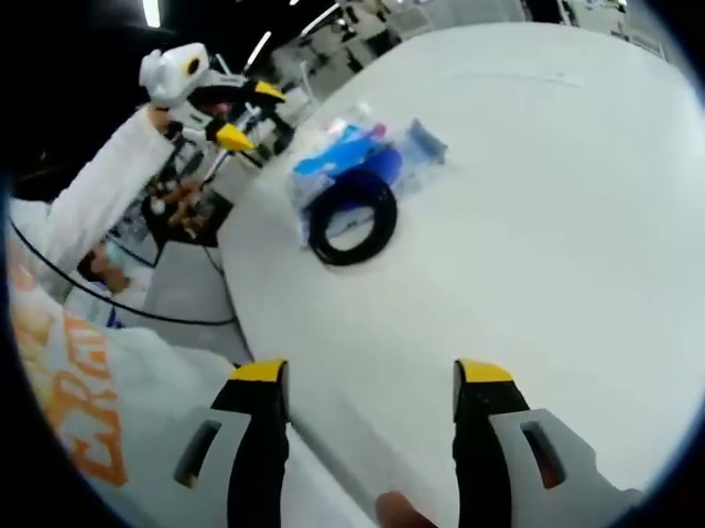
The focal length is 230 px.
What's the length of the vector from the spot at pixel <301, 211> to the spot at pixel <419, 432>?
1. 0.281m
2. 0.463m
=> 1.
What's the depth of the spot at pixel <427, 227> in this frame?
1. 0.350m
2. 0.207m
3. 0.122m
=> 2.
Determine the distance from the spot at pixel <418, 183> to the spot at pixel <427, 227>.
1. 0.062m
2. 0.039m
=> 1.
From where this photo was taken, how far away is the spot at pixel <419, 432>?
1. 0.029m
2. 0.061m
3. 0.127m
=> 3.
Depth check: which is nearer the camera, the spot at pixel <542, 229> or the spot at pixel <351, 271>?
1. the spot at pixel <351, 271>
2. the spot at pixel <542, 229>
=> 2.
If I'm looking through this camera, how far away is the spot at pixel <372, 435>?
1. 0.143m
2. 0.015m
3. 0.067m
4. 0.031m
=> 1.
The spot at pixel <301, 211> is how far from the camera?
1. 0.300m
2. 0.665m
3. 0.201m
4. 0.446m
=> 1.
